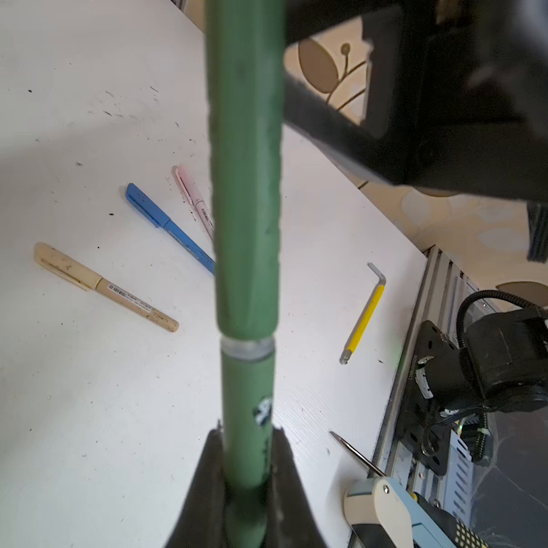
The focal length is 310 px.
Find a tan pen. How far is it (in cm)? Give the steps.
Location: (51, 257)
Edges: (35, 249), (175, 331)
Apparent size = √((175 - 35)² + (331 - 249)²) = 162 px
True size ≈ 13.8 cm
Depth = focal length · true size / apparent size = 310 · 13.8 / 162 = 26.4 cm
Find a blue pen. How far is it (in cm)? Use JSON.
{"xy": [136, 197], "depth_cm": 33.4}
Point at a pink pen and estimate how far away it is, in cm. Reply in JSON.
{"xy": [185, 181], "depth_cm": 38.4}
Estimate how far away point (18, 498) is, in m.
0.196
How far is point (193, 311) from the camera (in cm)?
31.3
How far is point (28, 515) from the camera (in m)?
0.195
